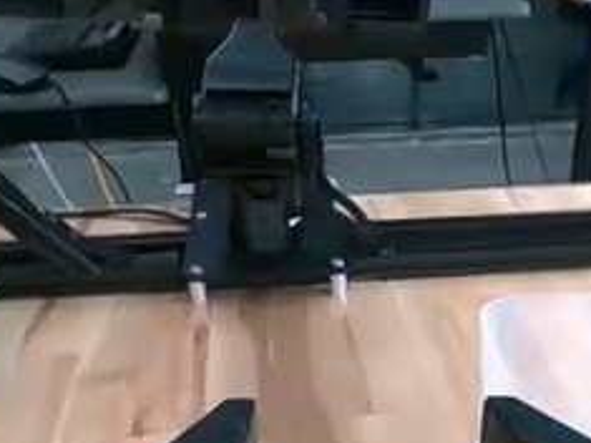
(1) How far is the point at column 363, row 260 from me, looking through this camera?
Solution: approx. 24.5 in
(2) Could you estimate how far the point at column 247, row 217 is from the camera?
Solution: approx. 24.0 in
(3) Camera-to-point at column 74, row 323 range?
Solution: approx. 22.7 in
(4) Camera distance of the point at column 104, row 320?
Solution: approx. 22.8 in
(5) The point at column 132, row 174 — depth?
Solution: approx. 37.9 in
